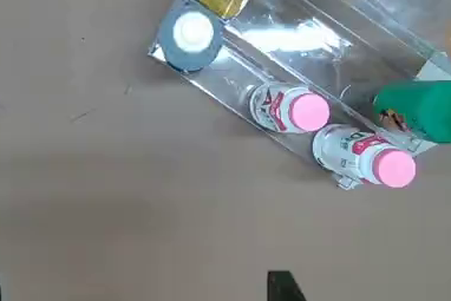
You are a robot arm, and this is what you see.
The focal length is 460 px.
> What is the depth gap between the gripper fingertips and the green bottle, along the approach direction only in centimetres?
28.6cm
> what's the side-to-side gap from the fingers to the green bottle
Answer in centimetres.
right: 27.6cm
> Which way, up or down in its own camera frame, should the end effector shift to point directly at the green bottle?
up
